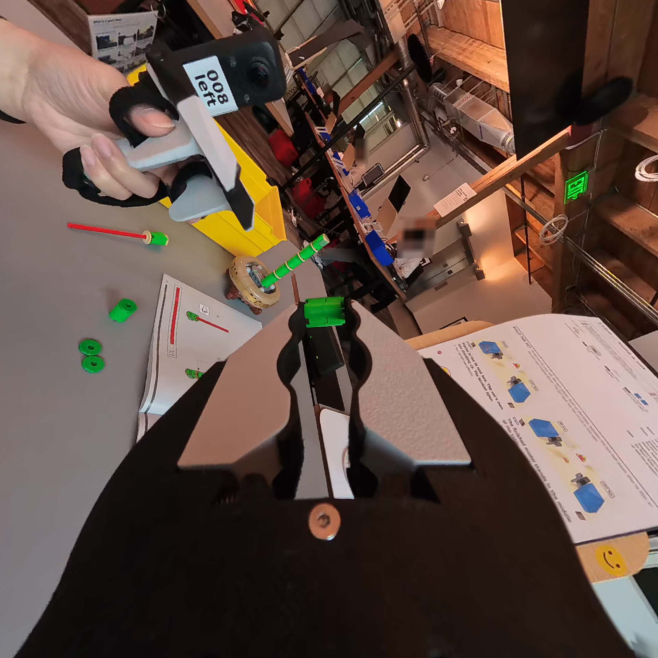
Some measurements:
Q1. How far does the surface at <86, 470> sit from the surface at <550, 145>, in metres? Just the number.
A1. 4.247

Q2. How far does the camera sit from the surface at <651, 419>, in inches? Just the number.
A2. 14.1

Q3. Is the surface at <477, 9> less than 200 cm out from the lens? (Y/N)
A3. N

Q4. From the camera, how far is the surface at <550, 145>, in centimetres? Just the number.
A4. 292.6

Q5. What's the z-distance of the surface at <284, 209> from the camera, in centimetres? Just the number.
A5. 328.4

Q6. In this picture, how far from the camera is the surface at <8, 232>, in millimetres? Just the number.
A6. 250

